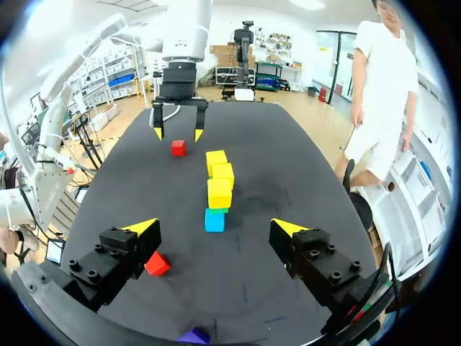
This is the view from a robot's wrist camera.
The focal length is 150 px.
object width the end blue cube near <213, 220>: 30 mm.
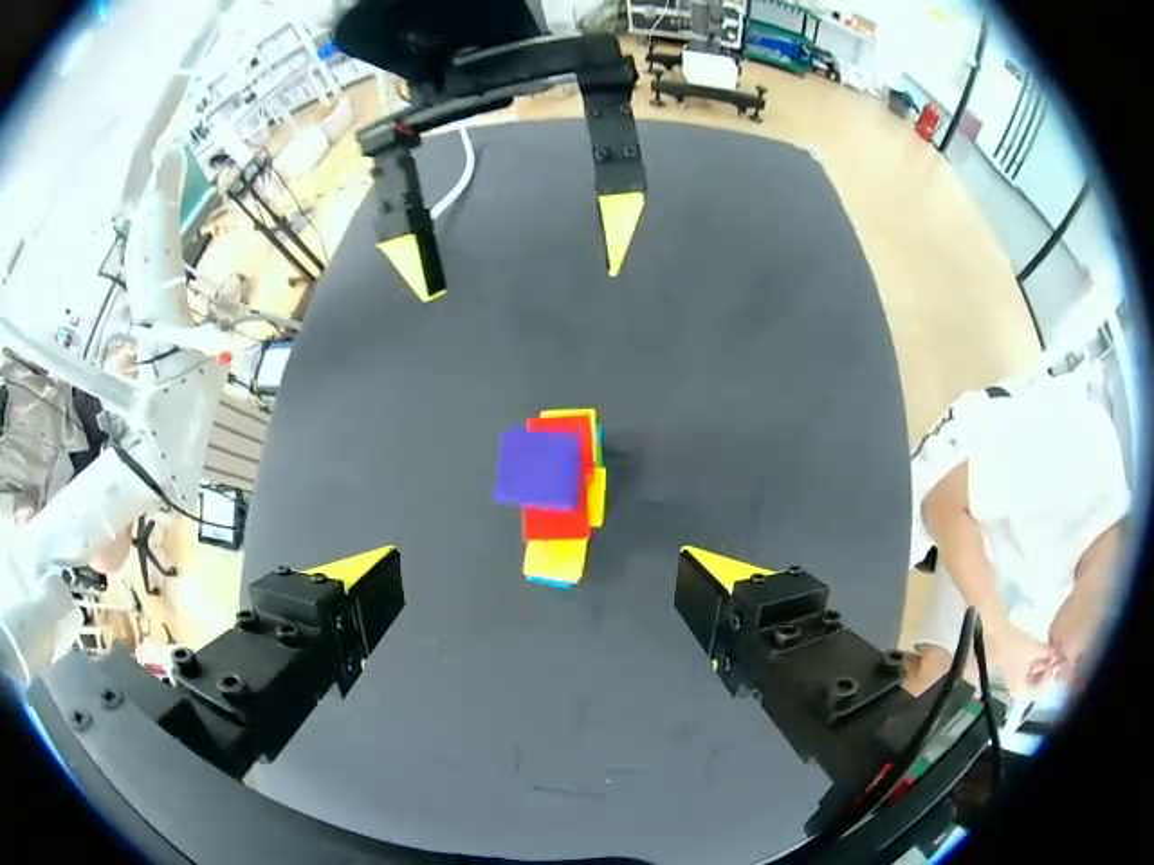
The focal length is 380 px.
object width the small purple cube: 33 mm.
